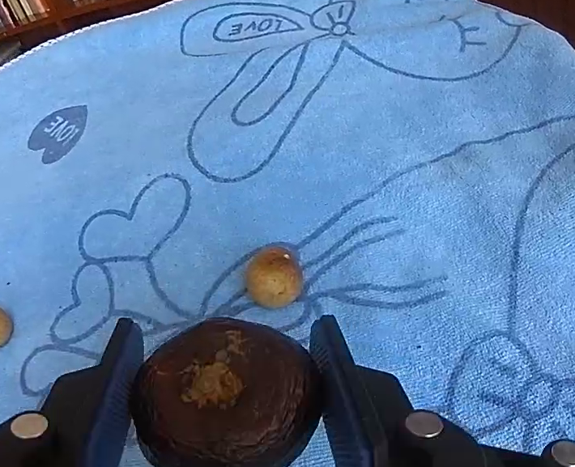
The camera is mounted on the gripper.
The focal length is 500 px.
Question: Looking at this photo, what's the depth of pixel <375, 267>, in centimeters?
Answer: roughly 23.2 cm

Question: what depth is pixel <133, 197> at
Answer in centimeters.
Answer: roughly 30.6 cm

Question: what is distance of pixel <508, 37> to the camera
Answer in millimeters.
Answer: roughly 297 mm

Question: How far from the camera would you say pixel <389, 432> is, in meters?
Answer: roughly 0.080 m

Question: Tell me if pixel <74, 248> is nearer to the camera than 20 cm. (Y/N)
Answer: N

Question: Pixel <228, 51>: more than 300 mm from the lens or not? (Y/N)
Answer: Y

